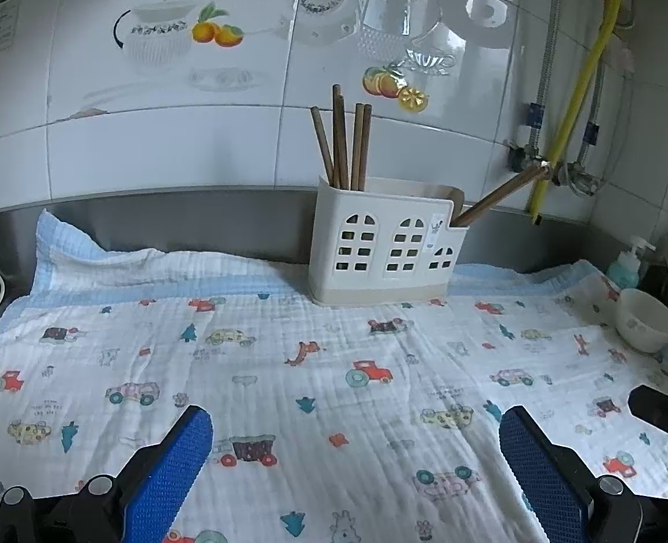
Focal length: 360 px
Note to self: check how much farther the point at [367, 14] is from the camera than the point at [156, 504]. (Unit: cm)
31.1 cm.

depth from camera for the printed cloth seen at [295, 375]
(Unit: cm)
30.8 cm.

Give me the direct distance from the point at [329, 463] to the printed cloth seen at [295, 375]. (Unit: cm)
9.5 cm.

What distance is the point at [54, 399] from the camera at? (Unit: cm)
23.0 cm.

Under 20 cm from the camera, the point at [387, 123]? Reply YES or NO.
NO.

